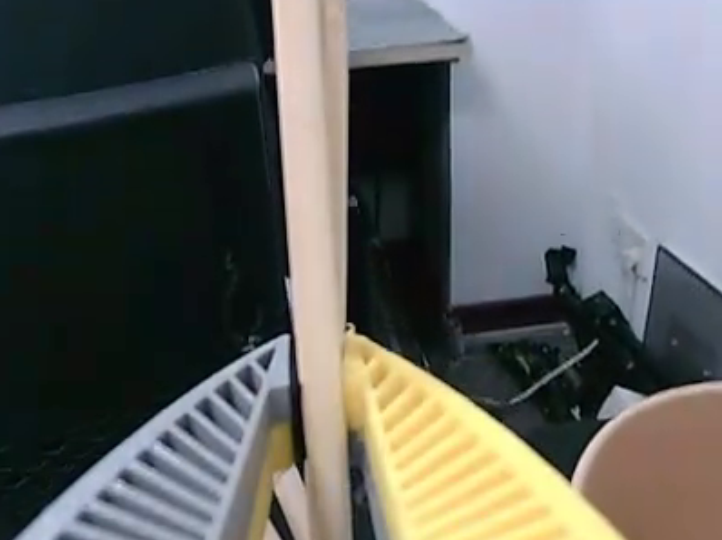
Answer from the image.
Along the camera's viewing axis, the spot at [187, 464] is 9.9 centimetres out.
In this photo, of the spot at [468, 270] and the spot at [438, 405], the more distant one is the spot at [468, 270].
Between the spot at [338, 395] and the spot at [668, 292], the object deeper in the scene is the spot at [668, 292].
The depth of the spot at [398, 439] is 10.6 centimetres.
The picture puts the spot at [557, 48] at a depth of 142.3 centimetres.
The spot at [468, 270] and the spot at [187, 464] sit about 156.2 centimetres from each other.
